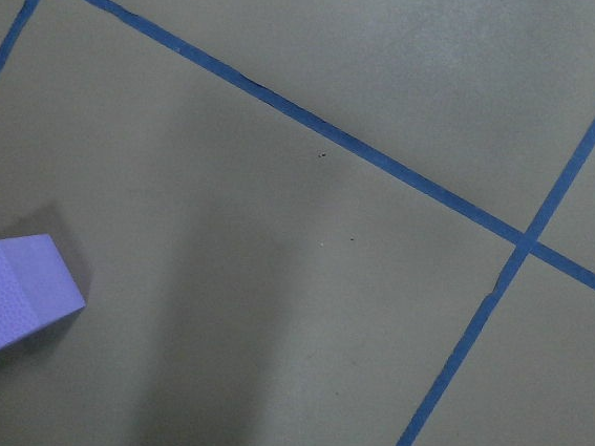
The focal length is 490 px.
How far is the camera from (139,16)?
0.354 m

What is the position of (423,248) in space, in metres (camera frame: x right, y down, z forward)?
(0.091, 0.018, 0.349)

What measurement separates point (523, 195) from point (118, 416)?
340 millimetres

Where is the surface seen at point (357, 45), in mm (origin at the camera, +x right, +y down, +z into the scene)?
(43, -127, 345)

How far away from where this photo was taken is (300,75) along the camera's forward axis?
13.72 inches

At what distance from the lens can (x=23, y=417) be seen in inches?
14.71

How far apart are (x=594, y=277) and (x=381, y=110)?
193mm

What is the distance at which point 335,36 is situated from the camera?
0.346m

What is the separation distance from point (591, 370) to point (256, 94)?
0.313 m

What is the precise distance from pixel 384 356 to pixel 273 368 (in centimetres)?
8.2

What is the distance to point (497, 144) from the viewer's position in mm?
342

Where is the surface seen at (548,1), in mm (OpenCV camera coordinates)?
(176, -155, 335)

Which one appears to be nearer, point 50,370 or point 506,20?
point 506,20

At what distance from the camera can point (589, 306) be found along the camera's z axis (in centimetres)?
34.3

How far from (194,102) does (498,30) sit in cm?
22.2

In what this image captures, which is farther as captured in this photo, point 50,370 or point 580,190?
point 50,370

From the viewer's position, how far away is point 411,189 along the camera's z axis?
0.347m

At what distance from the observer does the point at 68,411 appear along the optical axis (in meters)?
0.371

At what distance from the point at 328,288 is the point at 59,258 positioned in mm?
200

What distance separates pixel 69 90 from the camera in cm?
36.0

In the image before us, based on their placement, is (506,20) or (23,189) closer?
(506,20)
